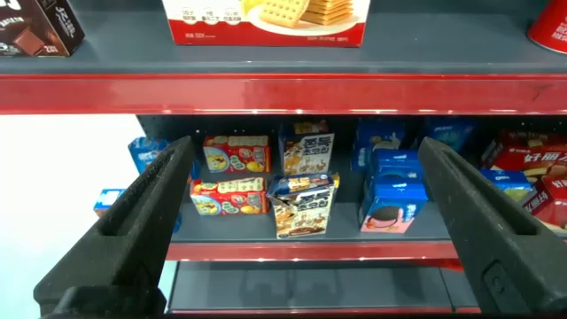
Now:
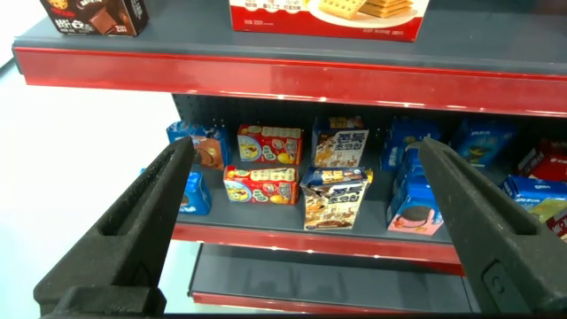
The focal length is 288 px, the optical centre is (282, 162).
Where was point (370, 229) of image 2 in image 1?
[343, 232]
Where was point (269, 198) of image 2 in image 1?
[240, 209]
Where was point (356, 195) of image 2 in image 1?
[325, 200]
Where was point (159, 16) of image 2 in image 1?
[96, 33]
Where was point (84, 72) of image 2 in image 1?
[11, 97]
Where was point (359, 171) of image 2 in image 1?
[325, 176]
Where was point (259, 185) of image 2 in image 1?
[227, 197]
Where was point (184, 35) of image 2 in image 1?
[122, 52]
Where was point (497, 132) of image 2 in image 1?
[458, 126]
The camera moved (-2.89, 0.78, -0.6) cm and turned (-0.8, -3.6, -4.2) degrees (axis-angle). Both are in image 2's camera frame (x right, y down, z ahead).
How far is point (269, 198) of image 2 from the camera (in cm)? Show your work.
Match in image 1: (240, 209)
Lens distortion: small
With the camera's turn undone = (240, 209) rotated by (0.8, 3.6, 4.2) degrees = (255, 202)
Parallax in x = 255 − 269 = -14 px
Pixels from centre = 255 − 282 = -27 px
Depth = (focal length × move right − pixels from centre × move ahead) ÷ parallax = (288 × (-2.89) − (-27) × (-0.6)) ÷ (-14) = (-832.32 − 16.2) ÷ (-14) = -848.52 ÷ (-14) = 60.6 cm
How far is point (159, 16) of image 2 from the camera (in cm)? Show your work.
Match in image 1: (96, 33)
Lens distortion: small
With the camera's turn undone = (96, 33) rotated by (0.8, 3.6, 4.2) degrees = (129, 21)
Parallax in x = 129 − 159 = -30 px
Pixels from centre = 129 − 282 = -153 px
Depth = (focal length × move right − pixels from centre × move ahead) ÷ parallax = (288 × (-2.89) − (-153) × (-0.6)) ÷ (-30) = (-832.32 − 91.8) ÷ (-30) = -924.12 ÷ (-30) = 30.8 cm
